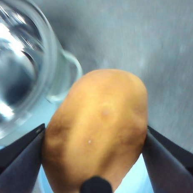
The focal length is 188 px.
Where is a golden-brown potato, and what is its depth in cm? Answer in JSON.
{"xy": [96, 126], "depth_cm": 9.2}
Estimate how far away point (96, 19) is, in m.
0.397
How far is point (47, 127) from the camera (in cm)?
11.2
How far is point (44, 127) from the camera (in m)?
0.121
